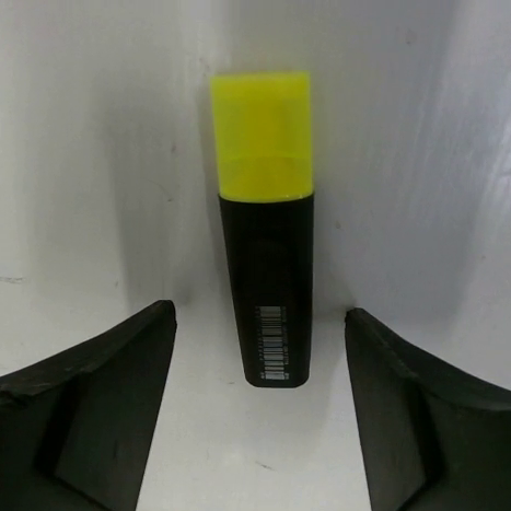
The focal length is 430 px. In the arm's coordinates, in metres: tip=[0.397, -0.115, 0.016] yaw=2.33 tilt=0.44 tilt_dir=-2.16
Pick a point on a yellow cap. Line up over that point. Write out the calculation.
Yellow cap: pixel (265, 140)
Where the gripper would land: (258, 314)
Error right in the image ≈ 0.004 m
Error up in the image ≈ 0.061 m
Image right, in the arm's axes = (cos(yaw), sin(yaw)) = (cos(2.33), sin(2.33)) = (-0.688, 0.725)
Image up, in the arm's axes = (-sin(yaw), cos(yaw)) = (-0.725, -0.688)
Move = error right × image right + error up × image up = 0.004 × (-0.688, 0.725) + 0.061 × (-0.725, -0.688) = (-0.047, -0.039) m
Target = tip + move = (0.397, -0.115) + (-0.047, -0.039) = (0.350, -0.154) m
Length of the move = √((-0.047)² + (-0.039)²) = 0.061 m
Lined up before moving (within 0.02 m)? 0.061 ≥ 0.02, so no
